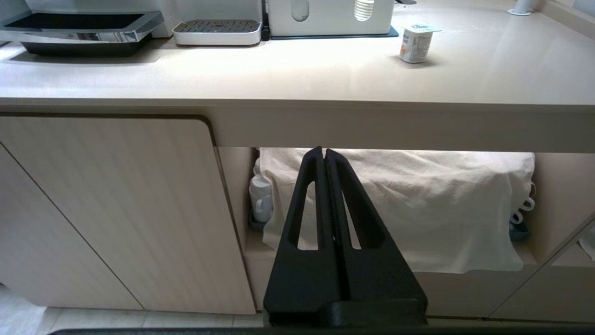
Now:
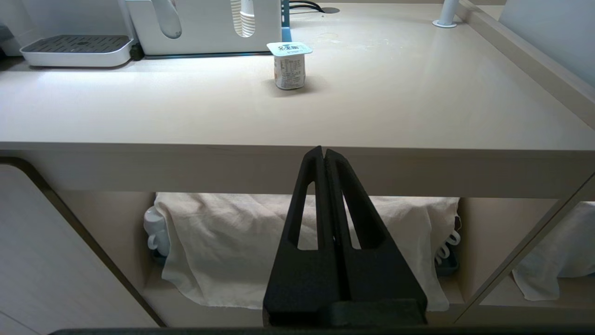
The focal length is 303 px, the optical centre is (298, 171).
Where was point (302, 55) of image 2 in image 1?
[432, 32]
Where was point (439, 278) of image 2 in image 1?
[512, 241]
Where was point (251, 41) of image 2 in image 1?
[366, 25]
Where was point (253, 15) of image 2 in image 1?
[371, 1]
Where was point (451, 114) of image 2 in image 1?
[564, 81]
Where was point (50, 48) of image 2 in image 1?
[195, 29]
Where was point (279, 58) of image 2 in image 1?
[413, 35]
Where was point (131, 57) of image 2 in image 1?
[261, 38]
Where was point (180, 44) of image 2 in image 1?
[304, 26]
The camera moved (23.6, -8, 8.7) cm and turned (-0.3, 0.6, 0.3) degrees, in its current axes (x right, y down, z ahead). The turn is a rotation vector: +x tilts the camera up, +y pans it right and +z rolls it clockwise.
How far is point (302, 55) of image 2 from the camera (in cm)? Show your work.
Same point in image 1: (432, 32)
Lens distortion: small
Corrected for the turn = (432, 32) rotated by (0.3, -0.6, -0.3) degrees = (428, 30)
Disparity in x = 428 - 302 = 126 px
Pixels from centre = 428 - 298 = 130 px
Depth = (focal length * move right - pixels from centre * move ahead) / disparity = (303 * 23.6 - 130 * 8.7) / 126 = (7150.8 - 1131) / 126 = 6019.8 / 126 = 47.8 cm
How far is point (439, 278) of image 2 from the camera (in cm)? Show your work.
Same point in image 1: (512, 241)
Lens distortion: small
Corrected for the turn = (512, 241) rotated by (0.3, -0.6, -0.3) degrees = (507, 238)
Disparity in x = 507 - 439 = 68 px
Pixels from centre = 507 - 298 = 209 px
Depth = (focal length * move right - pixels from centre * move ahead) / disparity = (303 * 23.6 - 209 * 8.7) / 68 = (7150.8 - 1818.3) / 68 = 5332.5 / 68 = 78.4 cm
